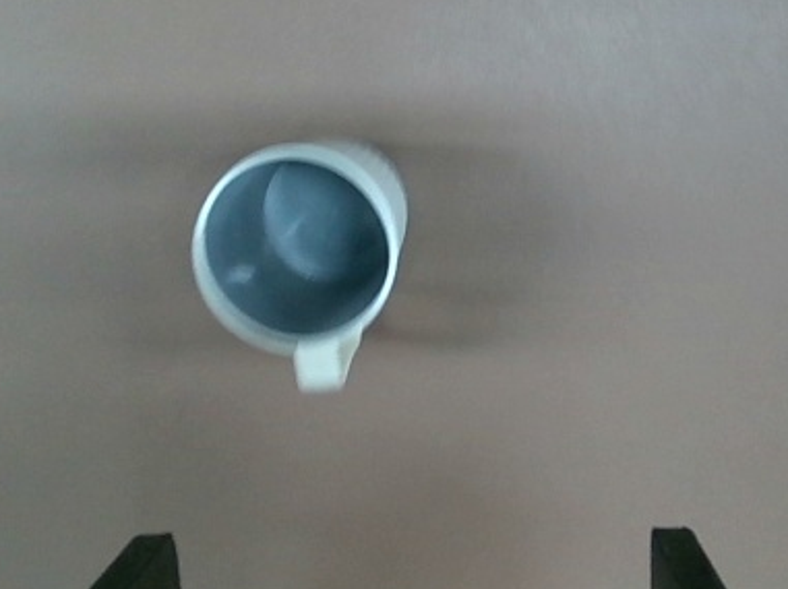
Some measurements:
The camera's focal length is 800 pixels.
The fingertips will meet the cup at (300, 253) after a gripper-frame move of 0.075 meters left, 0.030 meters up and 0.263 meters forward.
